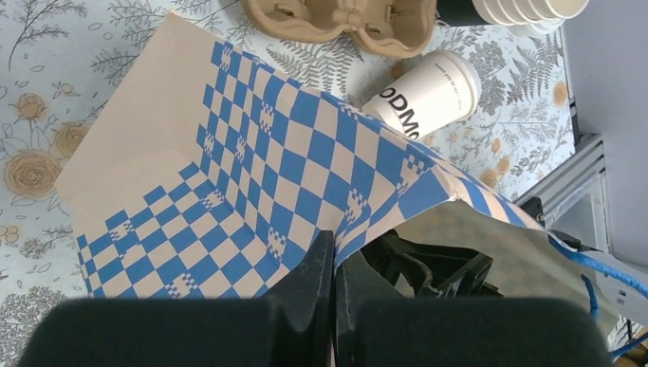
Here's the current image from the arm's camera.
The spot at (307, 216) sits 7.1 inches from the camera.
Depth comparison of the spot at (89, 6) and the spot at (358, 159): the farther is the spot at (89, 6).
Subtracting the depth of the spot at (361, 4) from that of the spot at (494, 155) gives 8.6 inches.
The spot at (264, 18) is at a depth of 14.0 inches.
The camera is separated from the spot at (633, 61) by 25.6 inches.
